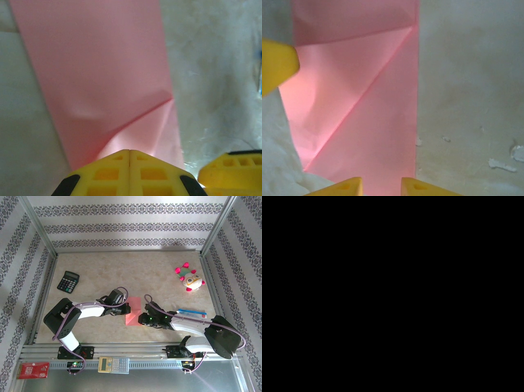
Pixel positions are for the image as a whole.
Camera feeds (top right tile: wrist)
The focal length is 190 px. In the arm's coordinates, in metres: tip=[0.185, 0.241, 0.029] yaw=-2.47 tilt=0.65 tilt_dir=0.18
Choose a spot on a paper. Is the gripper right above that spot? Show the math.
Paper: pixel (371, 109)
Going straight down, the gripper lands at: (401, 171)
Offset right in the picture ≈ -0.021 m
Offset up in the picture ≈ 0.035 m
Picture right, in the arm's axes = (cos(yaw), sin(yaw)) = (cos(-2.47), sin(-2.47)) = (-0.783, -0.622)
Picture up, in the arm's axes = (-sin(yaw), cos(yaw)) = (0.622, -0.783)
Move = offset right × picture right + offset up × picture up = -0.021 × (-0.783, -0.622) + 0.035 × (0.622, -0.783) = (0.038, -0.014) m
Goal = tip + move = (0.185, 0.241) + (0.038, -0.014) = (0.223, 0.227) m
Length of the move = √(0.038² + (-0.014)²) = 0.040 m
Lined up (within 0.02 m)? 0.040 ≥ 0.02, so no
